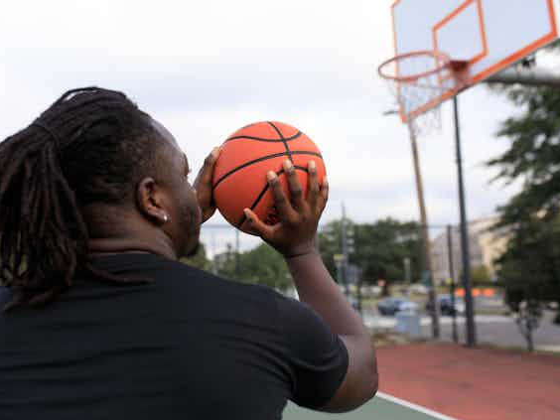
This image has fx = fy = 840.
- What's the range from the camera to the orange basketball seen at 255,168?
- About 1734 millimetres
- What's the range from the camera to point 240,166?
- About 1734 millimetres
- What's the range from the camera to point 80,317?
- About 1178 millimetres
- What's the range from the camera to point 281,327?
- About 1205 millimetres
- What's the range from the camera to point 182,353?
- About 1155 millimetres
